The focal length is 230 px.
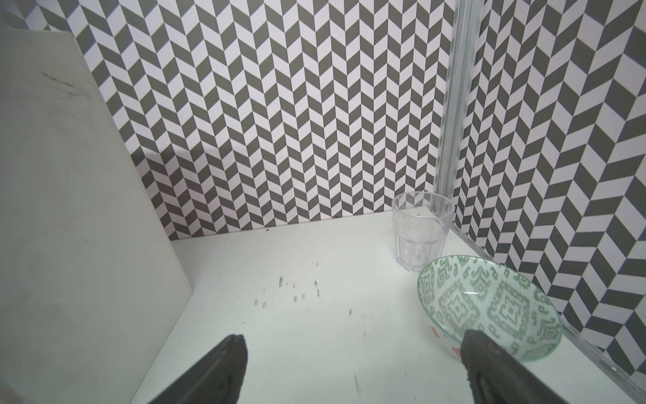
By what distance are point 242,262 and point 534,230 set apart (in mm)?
450

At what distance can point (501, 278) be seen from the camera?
9.20 inches

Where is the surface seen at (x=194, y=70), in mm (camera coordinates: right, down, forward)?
(-235, -219, 380)

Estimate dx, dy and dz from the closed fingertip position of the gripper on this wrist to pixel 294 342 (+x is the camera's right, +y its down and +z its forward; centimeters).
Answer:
(-4.7, 8.1, 14.7)

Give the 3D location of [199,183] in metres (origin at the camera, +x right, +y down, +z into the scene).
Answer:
(-0.271, -0.050, 0.451)

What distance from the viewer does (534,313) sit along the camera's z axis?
20.3 cm

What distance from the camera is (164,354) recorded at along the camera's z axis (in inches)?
9.44

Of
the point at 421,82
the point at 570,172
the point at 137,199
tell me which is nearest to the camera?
the point at 137,199

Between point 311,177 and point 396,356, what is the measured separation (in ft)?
1.13

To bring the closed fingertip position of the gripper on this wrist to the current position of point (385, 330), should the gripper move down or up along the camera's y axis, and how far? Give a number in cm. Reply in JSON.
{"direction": "down", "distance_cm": 7.2}

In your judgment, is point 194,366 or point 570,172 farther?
point 570,172

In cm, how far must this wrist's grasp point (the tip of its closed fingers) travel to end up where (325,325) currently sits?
17.8

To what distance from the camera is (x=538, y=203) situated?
32.3 centimetres

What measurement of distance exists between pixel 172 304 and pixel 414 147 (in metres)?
0.49

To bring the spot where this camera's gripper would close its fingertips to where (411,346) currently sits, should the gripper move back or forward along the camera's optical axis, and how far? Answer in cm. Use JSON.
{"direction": "forward", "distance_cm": 13.6}

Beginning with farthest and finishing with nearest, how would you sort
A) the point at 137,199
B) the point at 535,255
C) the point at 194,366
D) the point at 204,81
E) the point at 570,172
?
the point at 204,81 → the point at 535,255 → the point at 570,172 → the point at 137,199 → the point at 194,366

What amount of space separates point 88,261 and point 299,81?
1.203 ft

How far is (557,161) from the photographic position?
29.2cm

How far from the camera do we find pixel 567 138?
27.9cm

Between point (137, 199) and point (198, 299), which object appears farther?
point (198, 299)

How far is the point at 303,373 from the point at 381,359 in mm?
77

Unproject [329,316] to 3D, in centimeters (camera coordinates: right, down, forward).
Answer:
(-0.5, 11.8, 26.7)

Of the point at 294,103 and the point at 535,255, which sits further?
the point at 294,103

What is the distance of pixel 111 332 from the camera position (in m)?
0.19

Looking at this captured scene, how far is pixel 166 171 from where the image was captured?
1.419 ft

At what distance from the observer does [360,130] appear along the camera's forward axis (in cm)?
46.1

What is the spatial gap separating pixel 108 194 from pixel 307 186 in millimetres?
322
